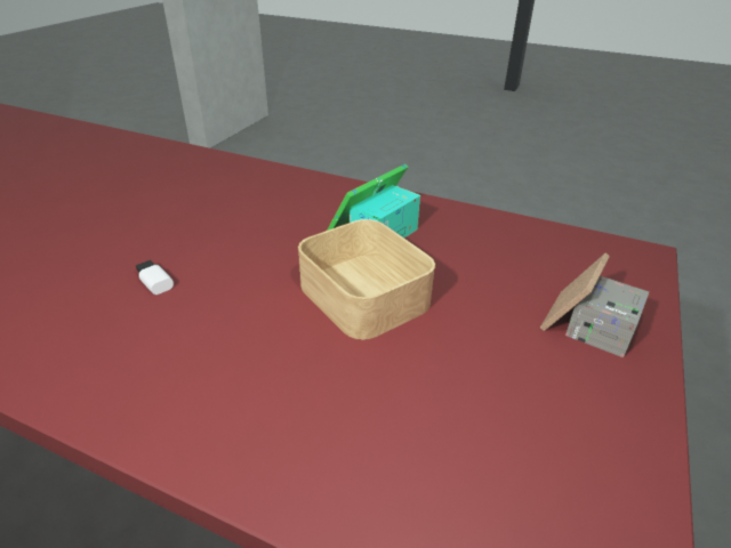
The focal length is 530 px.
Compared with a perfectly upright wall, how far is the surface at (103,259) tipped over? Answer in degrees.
About 90 degrees
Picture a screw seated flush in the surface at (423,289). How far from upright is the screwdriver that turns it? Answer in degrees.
About 90 degrees
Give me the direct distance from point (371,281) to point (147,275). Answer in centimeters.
About 24 centimeters
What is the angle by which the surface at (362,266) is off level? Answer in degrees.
About 0 degrees
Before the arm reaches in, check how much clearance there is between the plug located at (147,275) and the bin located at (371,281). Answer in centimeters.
About 14 centimeters
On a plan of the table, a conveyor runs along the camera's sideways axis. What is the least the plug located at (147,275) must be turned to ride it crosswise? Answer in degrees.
About 42 degrees
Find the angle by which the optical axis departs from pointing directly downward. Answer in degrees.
About 54 degrees
